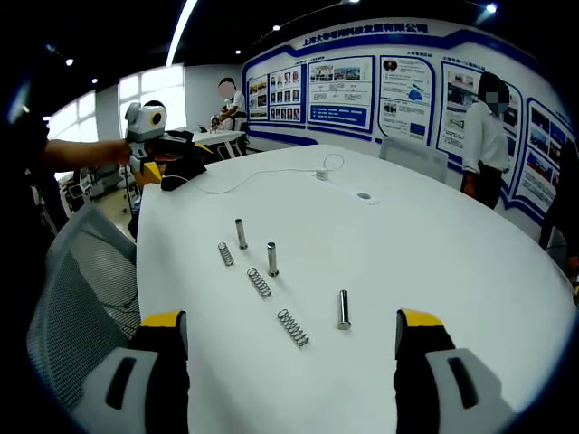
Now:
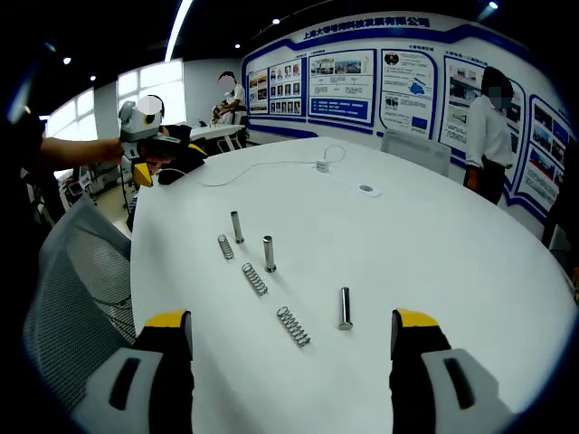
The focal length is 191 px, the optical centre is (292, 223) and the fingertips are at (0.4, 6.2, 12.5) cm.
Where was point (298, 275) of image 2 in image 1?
[299, 278]
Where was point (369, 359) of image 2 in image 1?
[367, 357]
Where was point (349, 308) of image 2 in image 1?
[347, 309]
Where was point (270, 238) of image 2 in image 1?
[273, 244]
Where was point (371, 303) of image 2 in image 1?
[370, 306]
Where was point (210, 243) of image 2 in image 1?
[211, 250]
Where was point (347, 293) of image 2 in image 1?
[345, 296]
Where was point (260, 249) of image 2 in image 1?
[263, 254]
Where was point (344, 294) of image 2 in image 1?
[342, 296]
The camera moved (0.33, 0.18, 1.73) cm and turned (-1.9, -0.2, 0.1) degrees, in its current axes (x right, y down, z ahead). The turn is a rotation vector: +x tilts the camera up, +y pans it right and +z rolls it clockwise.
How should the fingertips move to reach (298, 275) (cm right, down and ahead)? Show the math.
Same point in image 1: (299, 278)
Lens distortion: small
Corrected for the turn = (299, 278) rotated by (1.9, 0.2, -0.1) degrees = (300, 271)
Shift in y = 271 - 275 = -4 px, too small to triangulate
Depth by eye: about 26.4 cm
Right of the camera: about 0.9 cm
Down from the camera: about 7.4 cm
From the fingertips = (right, down, depth) - fingertips = (0.9, 7.4, 26.4) - (0.4, 6.2, 12.5) = (0.5, 1.2, 13.9) cm
Is that point where the fingertips would close? no
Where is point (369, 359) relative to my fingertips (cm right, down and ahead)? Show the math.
Same point in image 1: (367, 357)
Lens distortion: large, but it mostly cancels out here
Corrected for the turn = (367, 357) rotated by (1.9, 0.2, -0.1) degrees = (366, 348)
Shift in y = 348 - 359 = -11 px
Pixels from centre = 348 - 223 = 125 px
Depth = (focal length * move down - pixels from centre * move ahead) / shift = (191 * 0.18 - 125 * 1.73) / (-11) = (34.38 - 216.25) / (-11) = -181.87 / (-11) = 16.5 cm
Right of the camera: about 8.8 cm
Down from the camera: about 15.6 cm
From the fingertips = (right, down, depth) - fingertips = (8.8, 15.6, 16.5) - (0.4, 6.2, 12.5) = (8.4, 9.4, 4.0) cm
Is that point where the fingertips would close? no
